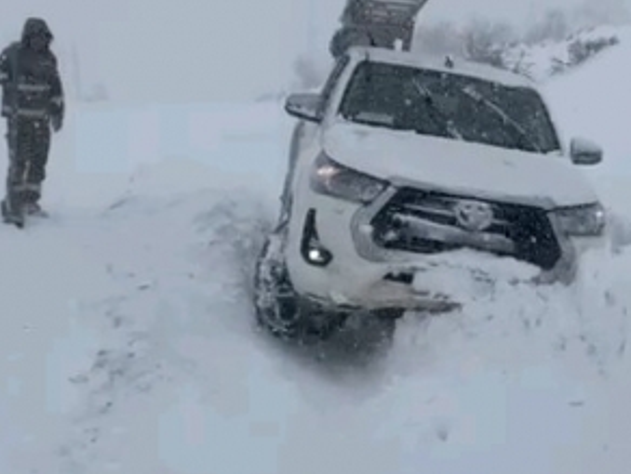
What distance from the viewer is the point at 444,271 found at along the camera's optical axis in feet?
17.7

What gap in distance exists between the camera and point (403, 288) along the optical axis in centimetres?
543

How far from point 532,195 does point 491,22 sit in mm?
37109

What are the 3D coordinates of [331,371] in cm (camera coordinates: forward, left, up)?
(597, -10, -78)

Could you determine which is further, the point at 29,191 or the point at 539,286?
the point at 29,191

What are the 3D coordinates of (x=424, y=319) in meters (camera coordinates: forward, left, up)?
(5.83, -0.63, -0.48)

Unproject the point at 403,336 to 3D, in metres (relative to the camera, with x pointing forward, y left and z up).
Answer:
(6.03, -0.52, -0.60)

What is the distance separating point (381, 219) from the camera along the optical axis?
5.53 m

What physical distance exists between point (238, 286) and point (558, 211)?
8.55 feet

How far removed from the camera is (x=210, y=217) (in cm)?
890

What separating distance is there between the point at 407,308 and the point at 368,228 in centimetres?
49

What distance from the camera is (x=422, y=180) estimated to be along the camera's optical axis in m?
5.55

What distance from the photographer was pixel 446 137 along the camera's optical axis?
6.60 meters

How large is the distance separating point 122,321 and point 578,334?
2740 mm

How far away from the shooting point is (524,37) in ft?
119

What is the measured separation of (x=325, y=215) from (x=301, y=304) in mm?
649

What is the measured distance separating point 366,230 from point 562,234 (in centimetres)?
116

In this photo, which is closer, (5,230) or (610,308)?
(610,308)

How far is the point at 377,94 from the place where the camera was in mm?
6964

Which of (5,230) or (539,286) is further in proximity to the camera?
(5,230)

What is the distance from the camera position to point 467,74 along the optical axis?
286 inches
